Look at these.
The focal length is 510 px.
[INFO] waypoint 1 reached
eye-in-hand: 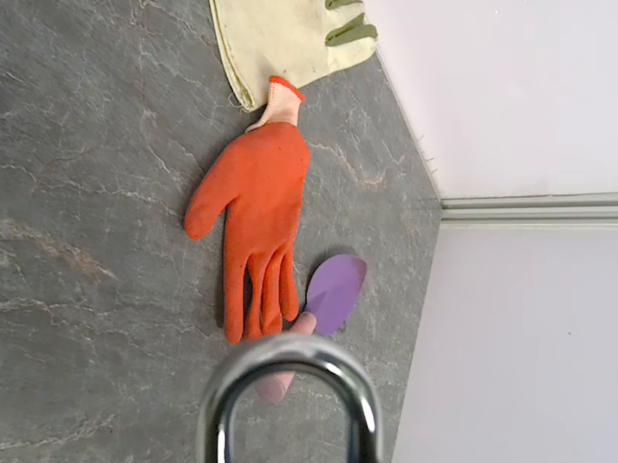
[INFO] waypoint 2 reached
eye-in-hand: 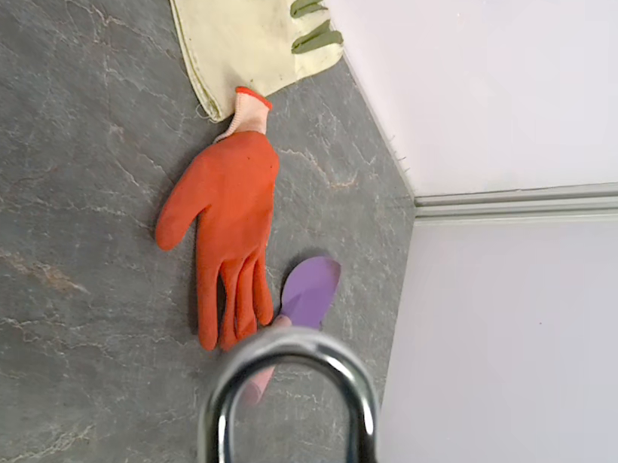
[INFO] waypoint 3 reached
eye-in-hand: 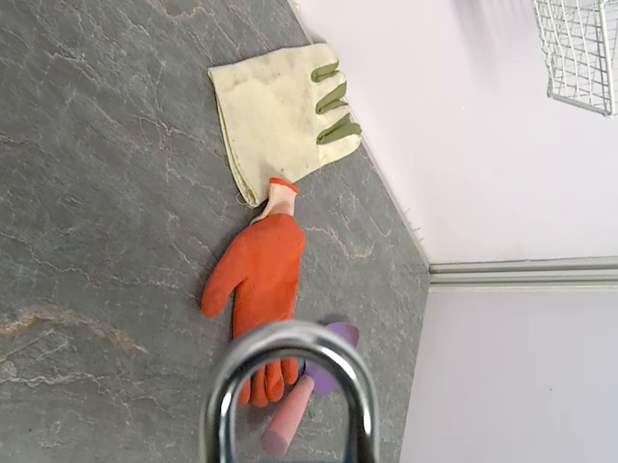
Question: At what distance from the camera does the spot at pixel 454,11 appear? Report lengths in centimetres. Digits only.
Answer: 59.3

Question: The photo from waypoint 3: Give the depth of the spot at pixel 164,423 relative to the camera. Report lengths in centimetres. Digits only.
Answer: 39.5

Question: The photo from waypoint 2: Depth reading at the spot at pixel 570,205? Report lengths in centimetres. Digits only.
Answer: 79.6

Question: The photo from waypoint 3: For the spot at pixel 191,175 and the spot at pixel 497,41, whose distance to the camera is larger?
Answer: spot at pixel 497,41

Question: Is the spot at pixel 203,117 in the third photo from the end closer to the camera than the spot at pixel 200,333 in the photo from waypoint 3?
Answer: yes

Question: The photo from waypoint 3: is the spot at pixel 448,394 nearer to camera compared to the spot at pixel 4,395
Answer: no

